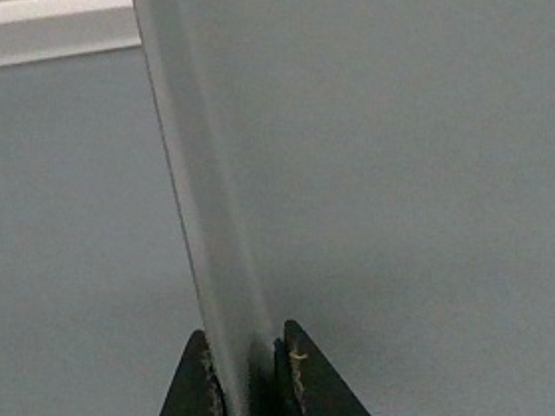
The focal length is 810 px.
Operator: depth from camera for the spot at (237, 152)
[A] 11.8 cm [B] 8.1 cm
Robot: A
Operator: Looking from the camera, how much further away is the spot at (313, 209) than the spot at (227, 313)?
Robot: 2.6 cm.
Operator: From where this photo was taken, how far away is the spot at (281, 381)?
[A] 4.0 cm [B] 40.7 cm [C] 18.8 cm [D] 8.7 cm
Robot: D
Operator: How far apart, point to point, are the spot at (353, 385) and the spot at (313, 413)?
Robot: 2.2 cm.
